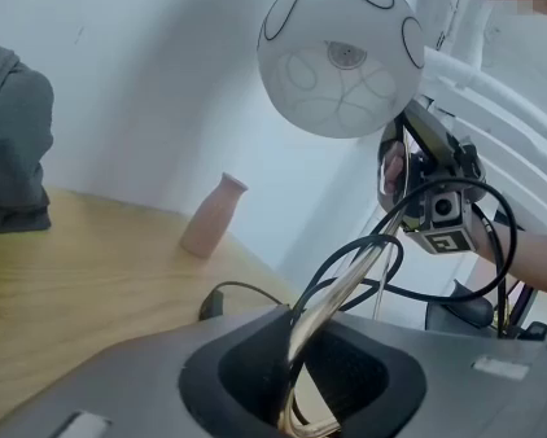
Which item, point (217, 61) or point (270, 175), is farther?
point (270, 175)

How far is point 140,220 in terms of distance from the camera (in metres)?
0.269

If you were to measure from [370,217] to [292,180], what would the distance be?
1.782 ft

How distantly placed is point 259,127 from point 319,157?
0.500m

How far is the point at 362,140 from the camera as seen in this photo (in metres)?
1.263

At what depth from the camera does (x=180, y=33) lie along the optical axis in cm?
18.5

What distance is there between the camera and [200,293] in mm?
228

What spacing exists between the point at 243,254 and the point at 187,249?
139 mm

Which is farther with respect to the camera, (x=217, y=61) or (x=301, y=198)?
(x=301, y=198)

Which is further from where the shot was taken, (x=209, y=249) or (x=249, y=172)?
(x=249, y=172)

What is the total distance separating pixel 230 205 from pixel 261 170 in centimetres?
27.8

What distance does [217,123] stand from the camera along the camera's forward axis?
1.103ft

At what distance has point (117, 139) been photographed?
215 millimetres

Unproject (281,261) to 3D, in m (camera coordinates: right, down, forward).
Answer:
(0.055, 0.285, 1.309)

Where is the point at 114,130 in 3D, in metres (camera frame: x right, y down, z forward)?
(-0.213, -0.112, 0.205)

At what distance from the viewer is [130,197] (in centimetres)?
28.0

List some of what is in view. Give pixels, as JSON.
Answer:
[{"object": "globe", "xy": [344, 57]}, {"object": "thin brass rod", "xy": [319, 306]}]

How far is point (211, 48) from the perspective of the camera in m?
0.233
